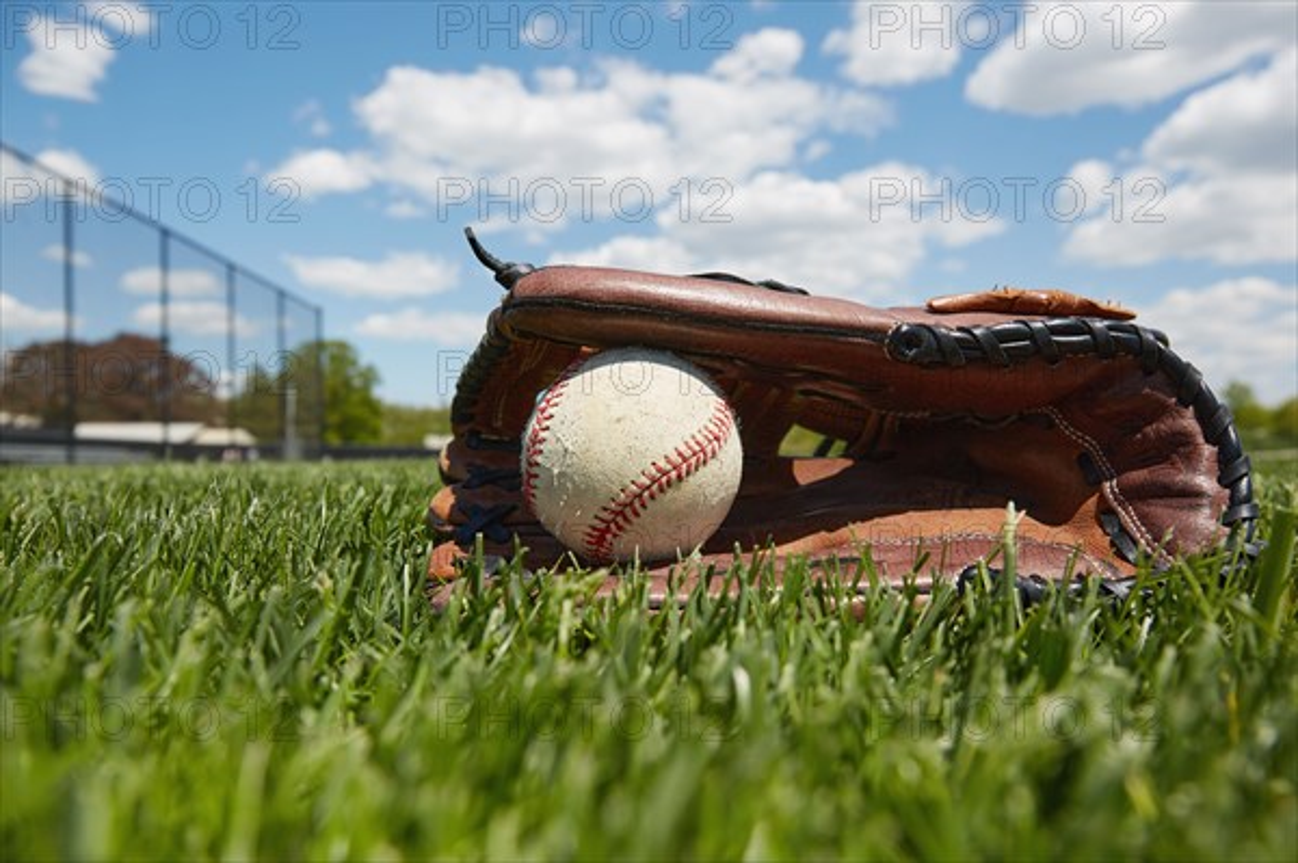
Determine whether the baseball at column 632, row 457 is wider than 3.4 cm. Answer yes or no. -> Yes
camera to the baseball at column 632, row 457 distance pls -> From the viewpoint of this photo, the baseball at column 632, row 457 is 42.2 cm away.
